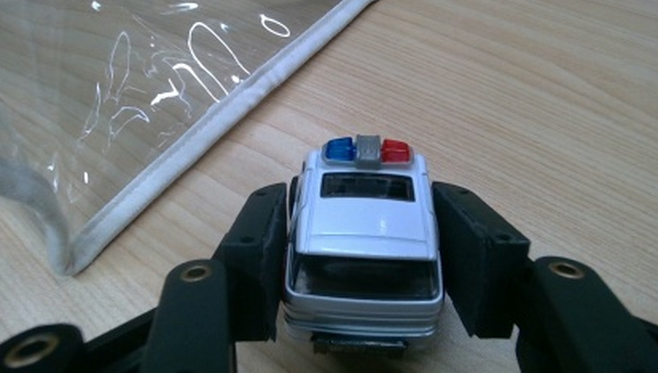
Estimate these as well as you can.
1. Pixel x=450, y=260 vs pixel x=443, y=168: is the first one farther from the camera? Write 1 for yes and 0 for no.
0
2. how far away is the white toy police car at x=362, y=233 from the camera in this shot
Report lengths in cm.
Approximately 7.4 centimetres.
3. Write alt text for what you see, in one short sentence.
A silvery-white toy police car sits between black gripper jaws on a wood-grain surface, near a clear plastic item with pale fabric edging.
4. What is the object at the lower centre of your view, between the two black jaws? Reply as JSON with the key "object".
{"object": "toy police car"}
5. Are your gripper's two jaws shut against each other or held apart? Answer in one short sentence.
My jaws are held apart.
